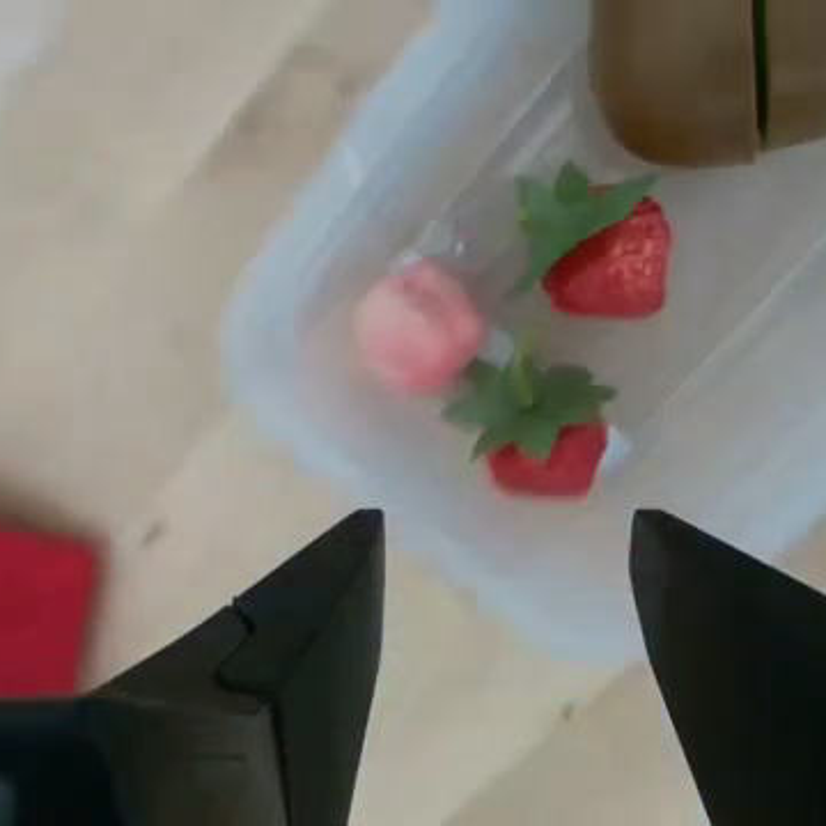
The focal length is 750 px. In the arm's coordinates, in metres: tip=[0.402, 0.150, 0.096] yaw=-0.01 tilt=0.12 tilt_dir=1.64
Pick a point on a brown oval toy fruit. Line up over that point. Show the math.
Brown oval toy fruit: at (733, 79)
Going straight down, the gripper lands at: (491, 429)
Offset right in the picture ~ 0.043 m
Offset up in the picture ~ 0.074 m
Picture right, in the arm's axes = (cos(yaw), sin(yaw)) = (cos(-0.01), sin(-0.01)) = (1.000, -0.010)
Picture up, in the arm's axes = (-sin(yaw), cos(yaw)) = (0.010, 1.000)
Move = offset right * picture right + offset up * picture up = 0.043 * (1.000, -0.010) + 0.074 * (0.010, 1.000) = (0.044, 0.074) m
Target = tip + move = (0.402, 0.150) + (0.044, 0.074) = (0.446, 0.224) m
Distance to move = sqrt(0.044**2 + 0.074**2) = 0.086 m
Lined up to begin with (within 0.02 m)? 0.086 >= 0.02, so no
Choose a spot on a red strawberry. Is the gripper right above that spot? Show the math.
Red strawberry: at (556, 478)
Going straight down, the gripper lands at: (491, 429)
Offset right in the picture ~ 0.015 m
Offset up in the picture ~ -0.012 m
Picture right, in the arm's axes = (cos(yaw), sin(yaw)) = (cos(-0.01), sin(-0.01)) = (1.000, -0.010)
Picture up, in the arm's axes = (-sin(yaw), cos(yaw)) = (0.010, 1.000)
Move = offset right * picture right + offset up * picture up = 0.015 * (1.000, -0.010) + (-0.012) * (0.010, 1.000) = (0.015, -0.012) m
Target = tip + move = (0.402, 0.150) + (0.015, -0.012) = (0.417, 0.138) m
Distance to move = sqrt(0.015**2 + (-0.012)**2) = 0.019 m
Lined up (within 0.02 m)? 0.019 < 0.02, so yes
